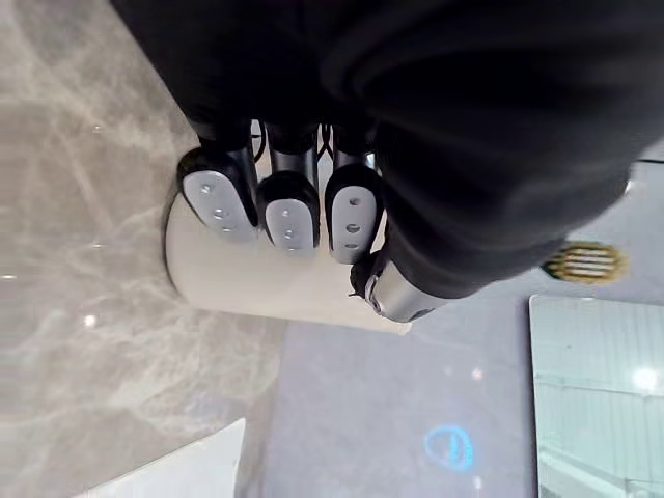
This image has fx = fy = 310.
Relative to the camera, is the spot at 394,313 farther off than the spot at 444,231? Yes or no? Yes.
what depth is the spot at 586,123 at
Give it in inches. 1.5 inches.
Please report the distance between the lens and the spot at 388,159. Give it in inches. 2.4 inches.
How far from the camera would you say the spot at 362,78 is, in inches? 2.0 inches.
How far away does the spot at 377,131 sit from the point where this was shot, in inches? 2.5 inches.
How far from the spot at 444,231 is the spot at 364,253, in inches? 2.4 inches.
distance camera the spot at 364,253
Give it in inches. 4.8 inches.
